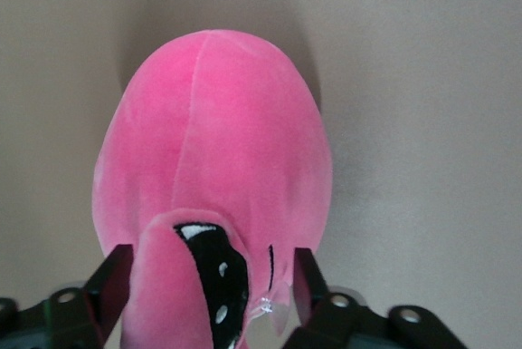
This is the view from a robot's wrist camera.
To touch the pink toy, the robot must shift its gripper 0.002 m right, 0.052 m up and 0.023 m back.
